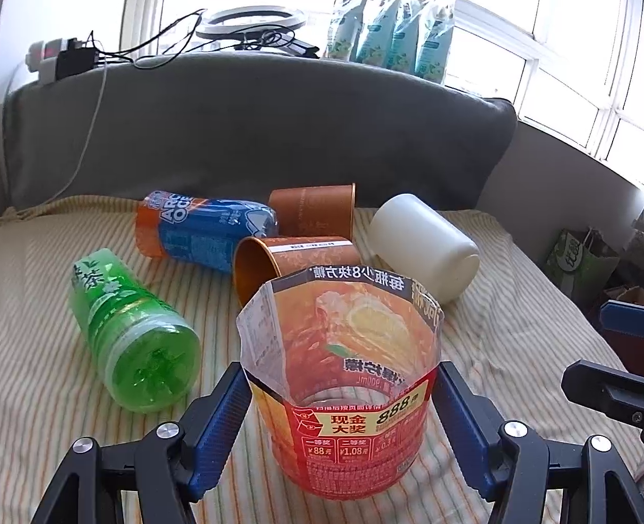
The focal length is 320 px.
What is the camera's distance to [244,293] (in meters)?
0.244

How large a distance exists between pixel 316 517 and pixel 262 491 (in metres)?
0.032

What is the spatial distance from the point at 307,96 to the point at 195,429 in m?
0.390

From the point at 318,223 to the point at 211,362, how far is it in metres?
0.158

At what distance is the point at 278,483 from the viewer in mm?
139

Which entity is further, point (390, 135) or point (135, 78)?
point (390, 135)

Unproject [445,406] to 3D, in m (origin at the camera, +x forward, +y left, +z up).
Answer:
(0.090, -0.040, -0.047)

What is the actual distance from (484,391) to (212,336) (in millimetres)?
207

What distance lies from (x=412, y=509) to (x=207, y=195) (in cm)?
41.6

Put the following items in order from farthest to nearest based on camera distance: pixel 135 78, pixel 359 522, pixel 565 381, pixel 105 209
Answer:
pixel 105 209 > pixel 135 78 > pixel 359 522 > pixel 565 381

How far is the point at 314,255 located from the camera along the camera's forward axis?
0.218 meters

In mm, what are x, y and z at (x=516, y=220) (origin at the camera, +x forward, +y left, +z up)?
(540, -381, 89)

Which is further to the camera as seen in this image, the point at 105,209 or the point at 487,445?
the point at 105,209

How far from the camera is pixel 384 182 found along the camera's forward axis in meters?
0.454

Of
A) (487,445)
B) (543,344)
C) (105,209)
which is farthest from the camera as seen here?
(105,209)

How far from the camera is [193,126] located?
1.166ft

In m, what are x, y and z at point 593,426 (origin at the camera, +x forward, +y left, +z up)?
(0.167, -0.230, -0.136)

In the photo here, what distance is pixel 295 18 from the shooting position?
51.8cm

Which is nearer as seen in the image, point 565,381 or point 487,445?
point 487,445

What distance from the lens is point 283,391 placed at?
8.9 cm

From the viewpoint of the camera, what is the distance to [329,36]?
48.2 centimetres

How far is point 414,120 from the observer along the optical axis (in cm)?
40.5

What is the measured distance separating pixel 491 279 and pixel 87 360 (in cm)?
39.5
